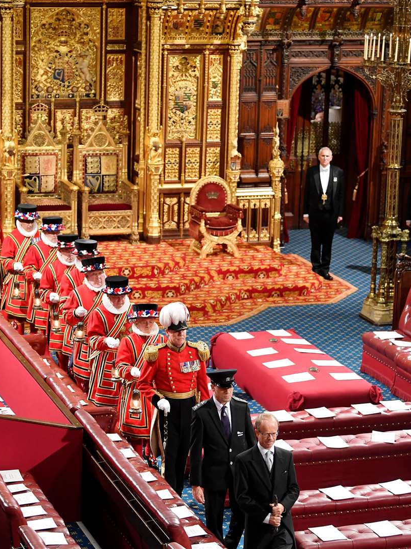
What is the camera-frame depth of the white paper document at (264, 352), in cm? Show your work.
Opposite edges: (248, 354), (276, 349)
True size parallel to the image plane: about 26.3 cm
Apparent size = sqrt((276 - 248)^2 + (354 - 349)^2) = 28 px
Focal length: about 1240 px
Distance from the camera = focal length * true size / apparent size = 1240 * 26.3 / 28 = 1164.7 cm
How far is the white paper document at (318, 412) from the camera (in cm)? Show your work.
Opposite edges: (305, 410), (335, 415)
True size parallel to the image plane: about 25.3 cm
Apparent size = sqrt((335 - 305)^2 + (415 - 410)^2) = 30 px
Distance from the camera = focal length * true size / apparent size = 1240 * 25.3 / 30 = 1045.7 cm
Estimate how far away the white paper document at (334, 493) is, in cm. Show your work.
Opposite edges: (319, 489), (354, 496)
True size parallel to the image plane: about 25.0 cm
Apparent size = sqrt((354 - 319)^2 + (496 - 489)^2) = 36 px
Distance from the camera = focal length * true size / apparent size = 1240 * 25.0 / 36 = 861.1 cm
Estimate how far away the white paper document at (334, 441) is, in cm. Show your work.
Opposite edges: (317, 438), (347, 446)
True size parallel to the image plane: about 24.2 cm
Apparent size = sqrt((347 - 317)^2 + (446 - 438)^2) = 31 px
Distance from the camera = focal length * true size / apparent size = 1240 * 24.2 / 31 = 968.0 cm
